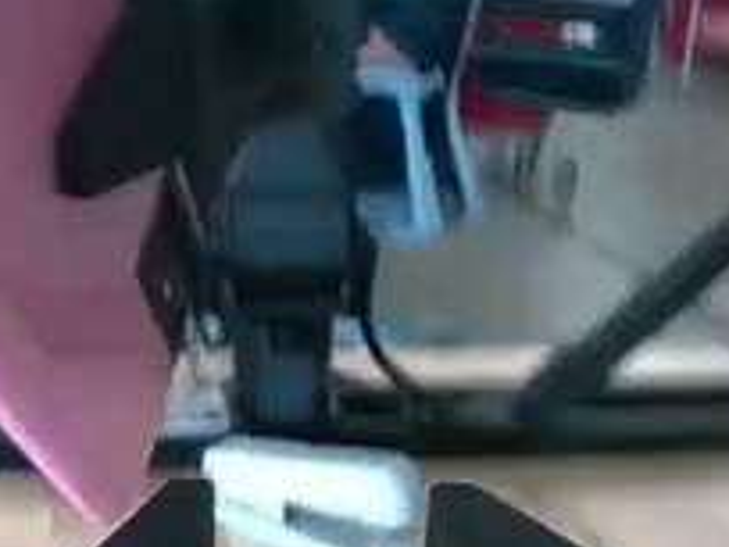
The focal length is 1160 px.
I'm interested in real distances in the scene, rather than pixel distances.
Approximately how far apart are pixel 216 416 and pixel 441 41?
45.5 centimetres

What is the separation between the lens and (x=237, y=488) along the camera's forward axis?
23.10 inches

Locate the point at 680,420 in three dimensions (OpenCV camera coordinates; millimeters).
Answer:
(187, 89, 725)

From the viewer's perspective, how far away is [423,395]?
707 mm

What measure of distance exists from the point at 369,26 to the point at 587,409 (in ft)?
1.770

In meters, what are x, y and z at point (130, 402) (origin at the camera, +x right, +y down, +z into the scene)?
(-0.041, 0.022, 0.195)

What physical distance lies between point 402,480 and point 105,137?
395mm

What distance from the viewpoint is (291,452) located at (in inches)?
22.92

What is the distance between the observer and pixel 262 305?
617 millimetres

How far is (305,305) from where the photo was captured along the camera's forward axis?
2.023 ft

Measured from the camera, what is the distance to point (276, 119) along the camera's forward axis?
0.735 feet

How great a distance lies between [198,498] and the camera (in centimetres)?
9.8

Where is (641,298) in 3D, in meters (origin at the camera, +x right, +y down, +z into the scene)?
(0.155, 0.015, 0.690)

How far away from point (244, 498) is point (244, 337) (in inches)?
3.79

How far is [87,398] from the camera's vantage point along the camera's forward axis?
18.1cm

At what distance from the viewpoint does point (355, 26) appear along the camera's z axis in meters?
0.217
